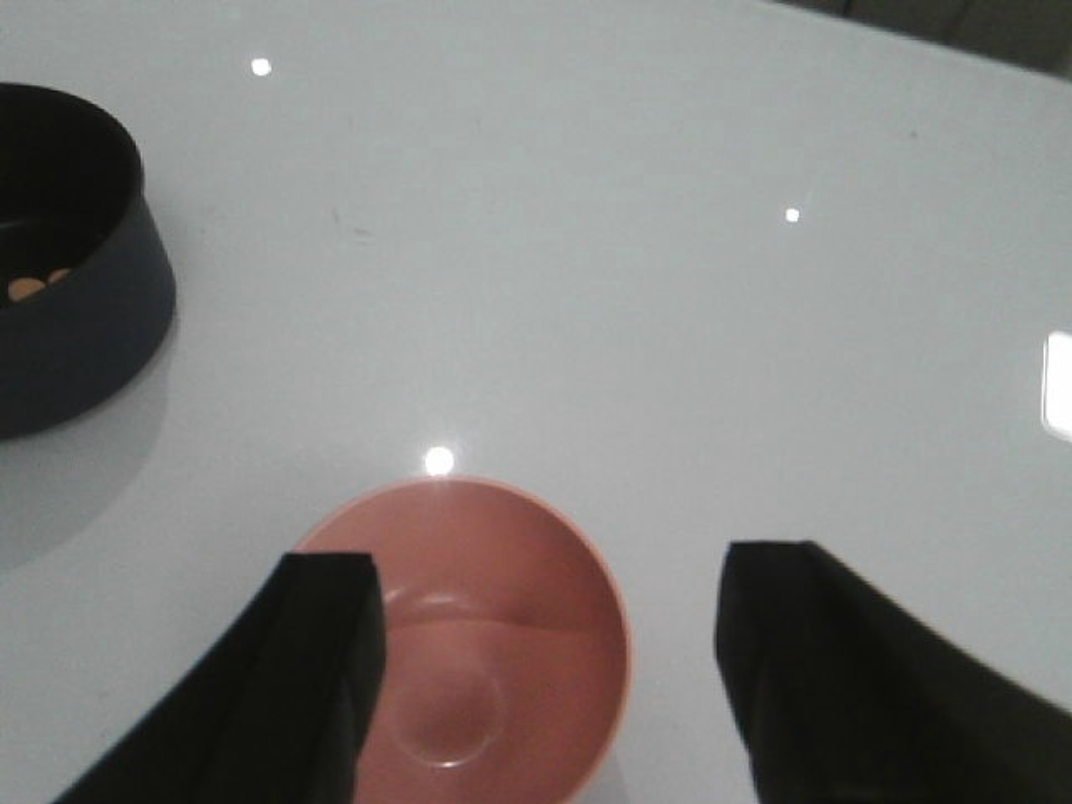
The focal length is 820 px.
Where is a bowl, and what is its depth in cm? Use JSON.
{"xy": [87, 283], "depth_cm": 36.2}
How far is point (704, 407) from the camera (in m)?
0.44
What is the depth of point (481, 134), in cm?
58.1
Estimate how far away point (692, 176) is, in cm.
56.8
